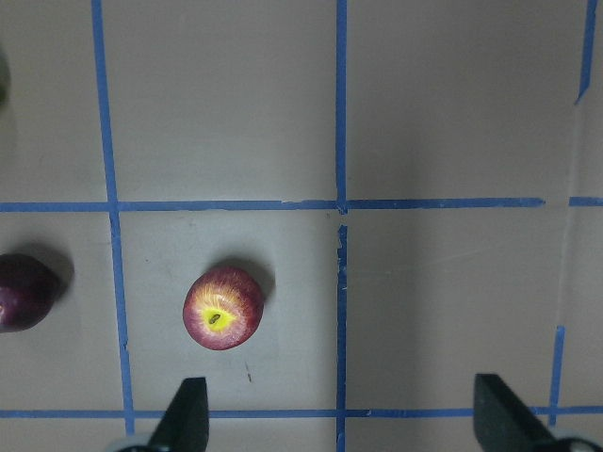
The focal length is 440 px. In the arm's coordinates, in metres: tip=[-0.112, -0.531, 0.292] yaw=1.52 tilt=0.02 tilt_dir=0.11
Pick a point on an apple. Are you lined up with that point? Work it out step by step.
Apple: pixel (222, 310)
Going straight down, the gripper lands at: (316, 242)
Offset right in the picture ≈ -0.092 m
Offset up in the picture ≈ -0.054 m
Picture right, in the arm's axes = (cos(yaw), sin(yaw)) = (cos(1.52), sin(1.52)) = (0.051, 0.999)
Picture up, in the arm's axes = (-sin(yaw), cos(yaw)) = (-0.999, 0.051)
Move = offset right · picture right + offset up · picture up = -0.092 · (0.051, 0.999) + (-0.054) · (-0.999, 0.051) = (0.049, -0.095) m
New position = tip + move = (-0.112, -0.531) + (0.049, -0.095) = (-0.063, -0.626) m
Distance to move = √(0.049² + (-0.095)²) = 0.107 m
Lined up (within 0.02 m)? 0.107 ≥ 0.02, so no
